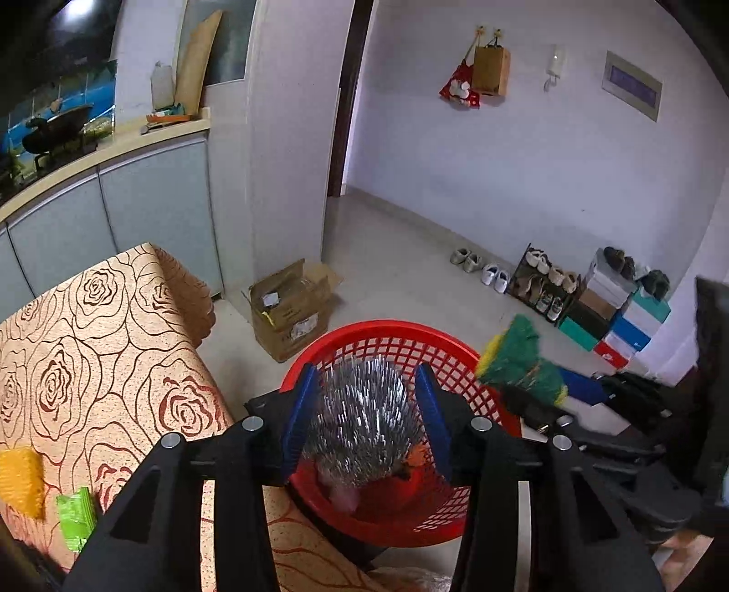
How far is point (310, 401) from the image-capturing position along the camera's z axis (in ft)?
0.332

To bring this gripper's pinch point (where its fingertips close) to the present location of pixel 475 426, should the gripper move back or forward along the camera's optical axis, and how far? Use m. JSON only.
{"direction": "back", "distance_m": 0.056}

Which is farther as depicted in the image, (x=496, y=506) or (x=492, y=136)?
(x=492, y=136)

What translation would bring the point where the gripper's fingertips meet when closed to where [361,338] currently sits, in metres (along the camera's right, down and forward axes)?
(-0.002, -0.001, 0.139)

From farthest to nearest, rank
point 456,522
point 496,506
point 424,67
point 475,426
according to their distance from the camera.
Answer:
point 424,67
point 456,522
point 475,426
point 496,506

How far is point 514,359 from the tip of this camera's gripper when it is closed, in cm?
8.9

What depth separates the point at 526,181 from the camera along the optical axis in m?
1.353

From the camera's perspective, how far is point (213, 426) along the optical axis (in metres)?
0.162

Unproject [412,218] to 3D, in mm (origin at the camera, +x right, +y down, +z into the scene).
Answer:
(354, -625, 2005)

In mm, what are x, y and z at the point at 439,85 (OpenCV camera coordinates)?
(481, -1393, 1354)

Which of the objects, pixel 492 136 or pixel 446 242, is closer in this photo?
pixel 492 136

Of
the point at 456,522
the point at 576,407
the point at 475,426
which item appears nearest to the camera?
the point at 475,426

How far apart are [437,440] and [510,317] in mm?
1529

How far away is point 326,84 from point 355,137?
1.482 metres

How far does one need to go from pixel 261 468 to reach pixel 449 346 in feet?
0.774

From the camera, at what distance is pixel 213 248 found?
973mm

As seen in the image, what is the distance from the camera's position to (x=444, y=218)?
1851 millimetres

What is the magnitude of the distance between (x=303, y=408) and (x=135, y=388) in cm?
18.0

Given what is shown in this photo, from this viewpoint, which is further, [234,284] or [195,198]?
[234,284]

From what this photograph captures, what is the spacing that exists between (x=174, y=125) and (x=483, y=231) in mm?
1777

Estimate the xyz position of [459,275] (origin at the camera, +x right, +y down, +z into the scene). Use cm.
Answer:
(56.5, -16.3, 160.9)

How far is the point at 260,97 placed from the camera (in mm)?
525

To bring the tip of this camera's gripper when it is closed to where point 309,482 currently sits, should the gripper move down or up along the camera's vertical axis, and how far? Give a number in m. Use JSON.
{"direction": "down", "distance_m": 0.081}

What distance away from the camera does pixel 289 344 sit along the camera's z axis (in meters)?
0.973

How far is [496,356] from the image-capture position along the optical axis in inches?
5.72

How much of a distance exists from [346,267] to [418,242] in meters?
0.599

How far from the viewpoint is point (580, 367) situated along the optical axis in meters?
1.170
